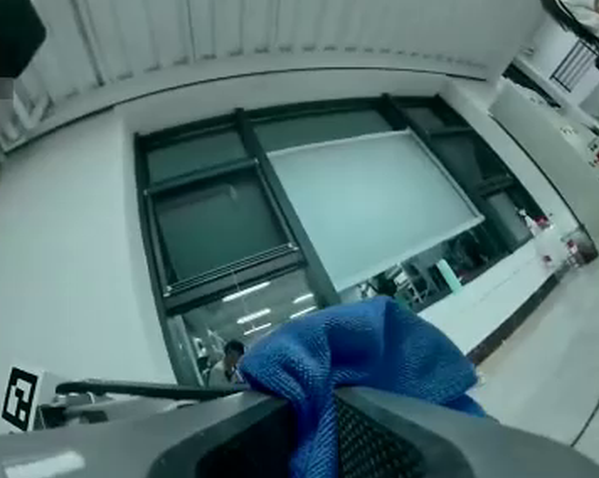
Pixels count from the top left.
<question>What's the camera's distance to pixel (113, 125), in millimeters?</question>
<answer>1596 mm</answer>
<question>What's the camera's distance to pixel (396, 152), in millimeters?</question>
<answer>2270 mm</answer>
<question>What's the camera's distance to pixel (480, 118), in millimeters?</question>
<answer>2421 mm</answer>
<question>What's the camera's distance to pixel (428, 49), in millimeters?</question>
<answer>2535 mm</answer>
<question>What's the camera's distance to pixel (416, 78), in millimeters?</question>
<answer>2581 mm</answer>
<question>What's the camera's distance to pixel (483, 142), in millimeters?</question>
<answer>2486 mm</answer>
